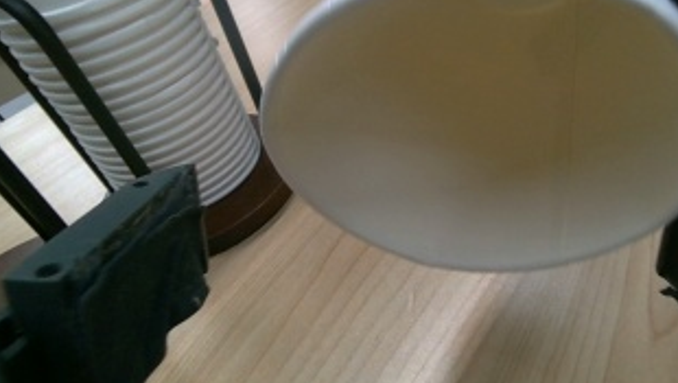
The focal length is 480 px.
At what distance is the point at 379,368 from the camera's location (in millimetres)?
167

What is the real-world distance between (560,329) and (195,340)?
14.0 cm

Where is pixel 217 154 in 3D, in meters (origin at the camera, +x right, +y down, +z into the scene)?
(-0.057, -0.018, 0.230)

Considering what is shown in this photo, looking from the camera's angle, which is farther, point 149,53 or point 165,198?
point 149,53

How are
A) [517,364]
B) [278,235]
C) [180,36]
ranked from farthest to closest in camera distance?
[278,235] > [180,36] > [517,364]

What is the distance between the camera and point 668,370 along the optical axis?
139mm

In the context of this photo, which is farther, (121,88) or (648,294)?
(121,88)

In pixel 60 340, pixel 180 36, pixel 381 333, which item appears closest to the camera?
pixel 60 340

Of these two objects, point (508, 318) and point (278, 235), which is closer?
point (508, 318)

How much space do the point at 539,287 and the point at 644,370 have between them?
42 mm

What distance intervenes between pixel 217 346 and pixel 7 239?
0.17m

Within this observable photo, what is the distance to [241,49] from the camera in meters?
0.22

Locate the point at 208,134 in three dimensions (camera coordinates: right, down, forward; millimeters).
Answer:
(-59, -26, 224)

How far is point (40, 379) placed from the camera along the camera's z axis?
2.59 inches

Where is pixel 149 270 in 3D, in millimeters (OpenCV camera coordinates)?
(-29, 12, 77)

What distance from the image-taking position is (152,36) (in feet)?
0.62

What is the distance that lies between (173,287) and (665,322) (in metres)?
0.15

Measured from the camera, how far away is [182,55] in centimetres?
20.2

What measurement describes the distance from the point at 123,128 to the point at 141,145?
1.0 centimetres

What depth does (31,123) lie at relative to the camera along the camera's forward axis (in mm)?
394

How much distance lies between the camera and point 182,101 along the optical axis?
0.21 metres

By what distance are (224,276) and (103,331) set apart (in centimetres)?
15.5

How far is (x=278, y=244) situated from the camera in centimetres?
22.5
